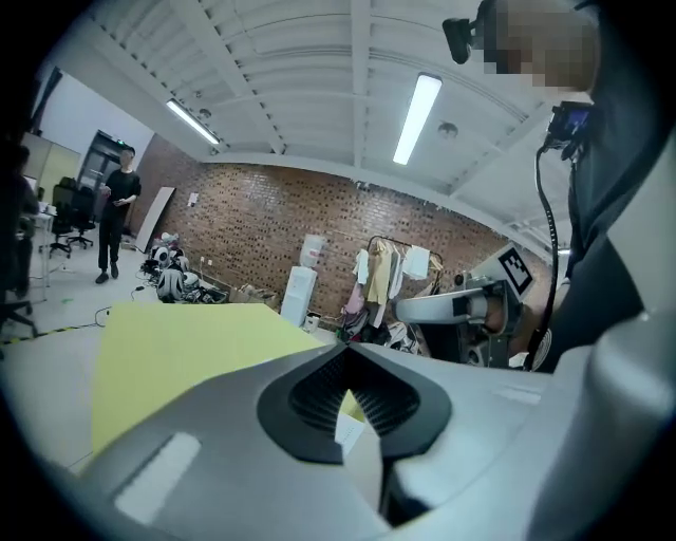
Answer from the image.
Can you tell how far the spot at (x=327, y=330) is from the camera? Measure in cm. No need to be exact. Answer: It's 241cm away.
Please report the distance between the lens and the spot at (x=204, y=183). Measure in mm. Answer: I'd say 2597mm.
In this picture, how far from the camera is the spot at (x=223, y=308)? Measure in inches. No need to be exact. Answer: 21in, roughly.
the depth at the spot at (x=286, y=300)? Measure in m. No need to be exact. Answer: Maybe 2.11m.
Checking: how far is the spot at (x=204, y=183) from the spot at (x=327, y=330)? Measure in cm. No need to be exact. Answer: Approximately 401cm.
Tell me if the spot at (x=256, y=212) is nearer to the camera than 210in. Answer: yes
